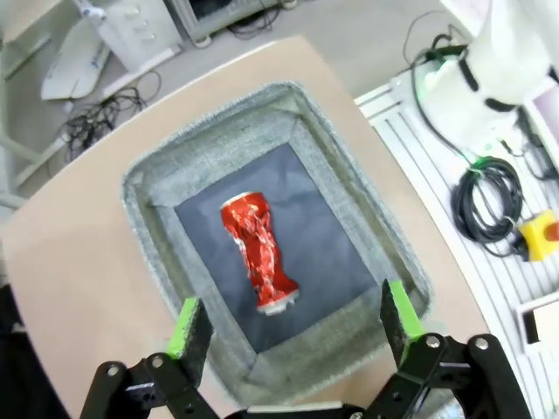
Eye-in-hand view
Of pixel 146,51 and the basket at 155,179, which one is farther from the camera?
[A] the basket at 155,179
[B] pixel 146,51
[B]
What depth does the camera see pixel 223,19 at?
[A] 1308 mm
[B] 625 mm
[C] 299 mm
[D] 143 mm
[A]
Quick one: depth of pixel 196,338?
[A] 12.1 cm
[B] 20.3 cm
[A]
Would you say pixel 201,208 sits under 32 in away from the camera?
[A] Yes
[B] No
[A]
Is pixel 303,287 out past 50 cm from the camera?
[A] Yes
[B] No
[B]
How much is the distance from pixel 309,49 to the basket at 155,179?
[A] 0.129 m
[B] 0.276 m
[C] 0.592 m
[B]
